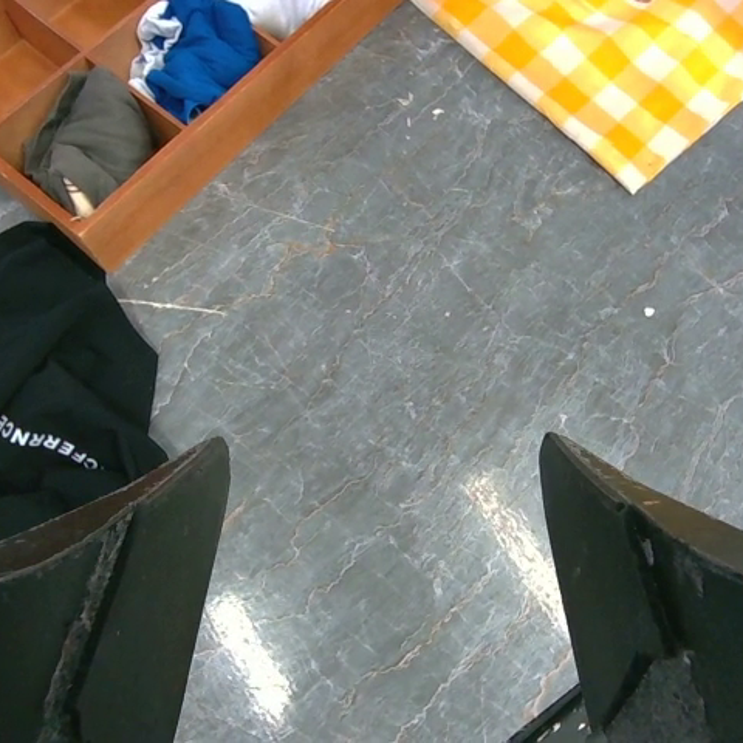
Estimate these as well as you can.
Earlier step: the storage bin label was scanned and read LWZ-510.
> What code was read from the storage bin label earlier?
LWZ-510
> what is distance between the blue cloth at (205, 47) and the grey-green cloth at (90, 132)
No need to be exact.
about 0.09 meters
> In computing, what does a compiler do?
A compiler translates source code written by a programmer into another form, usually machine code, that a computer can run.
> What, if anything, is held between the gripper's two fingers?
The gripper is not holding anything between its fingers.
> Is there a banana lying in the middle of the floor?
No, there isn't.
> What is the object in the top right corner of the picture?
It is a yellow and white checked cloth.
